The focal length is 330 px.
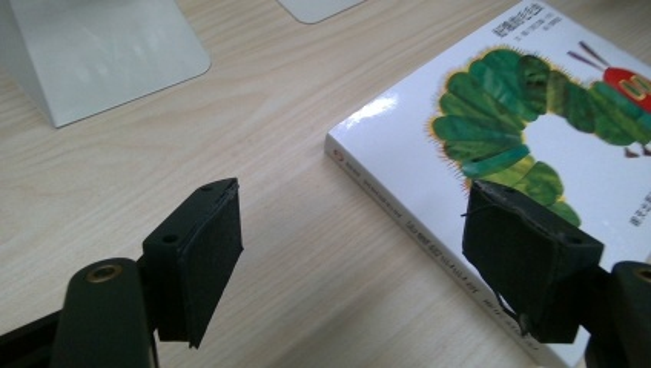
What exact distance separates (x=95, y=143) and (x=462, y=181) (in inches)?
6.81

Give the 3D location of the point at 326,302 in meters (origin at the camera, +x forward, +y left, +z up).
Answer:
(0.132, -0.001, -0.048)

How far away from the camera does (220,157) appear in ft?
0.527

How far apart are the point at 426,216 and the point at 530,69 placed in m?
0.111

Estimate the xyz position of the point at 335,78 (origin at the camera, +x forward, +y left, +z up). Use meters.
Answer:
(0.189, -0.007, 0.059)

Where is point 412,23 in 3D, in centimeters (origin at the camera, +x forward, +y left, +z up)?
(21.5, -5.7, 10.4)

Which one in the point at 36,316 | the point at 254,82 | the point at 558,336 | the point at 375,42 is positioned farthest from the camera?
the point at 375,42

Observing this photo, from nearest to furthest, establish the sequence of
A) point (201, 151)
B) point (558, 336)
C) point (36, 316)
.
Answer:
point (558, 336) < point (36, 316) < point (201, 151)

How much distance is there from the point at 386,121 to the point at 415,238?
55mm

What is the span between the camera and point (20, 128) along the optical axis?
161 mm

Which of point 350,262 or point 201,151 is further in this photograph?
point 201,151

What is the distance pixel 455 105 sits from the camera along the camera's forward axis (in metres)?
0.164

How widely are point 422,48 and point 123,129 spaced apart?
17.5cm

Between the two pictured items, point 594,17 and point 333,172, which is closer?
point 333,172

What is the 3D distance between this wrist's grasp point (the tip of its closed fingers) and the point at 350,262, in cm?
3.9

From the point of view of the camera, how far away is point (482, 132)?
157 millimetres

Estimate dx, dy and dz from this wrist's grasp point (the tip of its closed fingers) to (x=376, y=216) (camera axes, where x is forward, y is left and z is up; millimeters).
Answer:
(38, -13, -9)

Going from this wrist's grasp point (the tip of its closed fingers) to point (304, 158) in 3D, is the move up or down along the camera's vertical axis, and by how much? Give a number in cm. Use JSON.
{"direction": "up", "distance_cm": 1.9}

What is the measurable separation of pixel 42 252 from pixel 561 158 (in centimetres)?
23.0

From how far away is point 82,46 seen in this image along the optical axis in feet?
0.616

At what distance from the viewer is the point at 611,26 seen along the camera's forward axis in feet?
0.739

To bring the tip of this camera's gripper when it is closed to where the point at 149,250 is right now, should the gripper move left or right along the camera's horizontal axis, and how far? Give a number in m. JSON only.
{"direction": "left", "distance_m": 0.044}

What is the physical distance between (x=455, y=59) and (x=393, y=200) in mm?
92

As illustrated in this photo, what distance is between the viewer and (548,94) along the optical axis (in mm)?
171

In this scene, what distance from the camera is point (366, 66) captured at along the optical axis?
194 mm

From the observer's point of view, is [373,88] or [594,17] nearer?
[373,88]

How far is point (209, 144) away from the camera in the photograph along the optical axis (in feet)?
0.536
